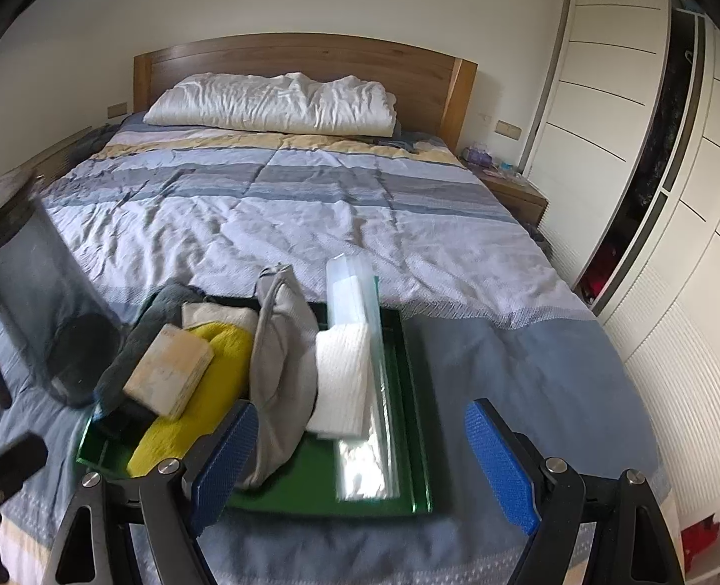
need distance the spot at [323, 395] to the spot at [288, 437]
Use inches. Tell me briefly.
Just about 1.8 inches.

Is the gap between the camera and the spot at [430, 124] smaller than 30 inches?
No.

Depth to the spot at [391, 489], please. Use inches. Tell me briefly.
7.6 inches from the camera.

